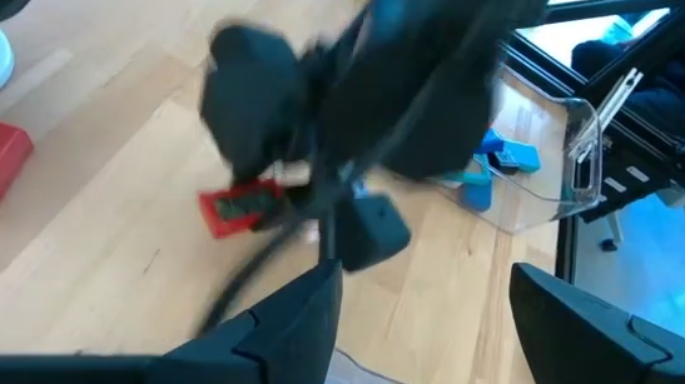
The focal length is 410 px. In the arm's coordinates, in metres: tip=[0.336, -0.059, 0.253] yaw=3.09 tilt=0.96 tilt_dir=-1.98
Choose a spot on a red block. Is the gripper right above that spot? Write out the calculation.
Red block: pixel (5, 140)
Going straight down, the gripper lands at: (250, 382)
Gap right in the image ≈ -0.200 m
Gap up in the image ≈ 0.145 m
Image right, in the arm's axes = (cos(yaw), sin(yaw)) = (cos(3.09), sin(3.09)) = (-0.999, 0.052)
Image up, in the arm's axes = (-sin(yaw), cos(yaw)) = (-0.052, -0.999)
Move = gap right × image right + gap up × image up = -0.200 × (-0.999, 0.052) + 0.145 × (-0.052, -0.999) = (0.192, -0.155) m
Goal = tip + move = (0.336, -0.059) + (0.192, -0.155) = (0.528, -0.214) m
Length of the move = √(0.192² + (-0.155)²) = 0.247 m
Lined up (within 0.02 m)? 0.247 ≥ 0.02, so no
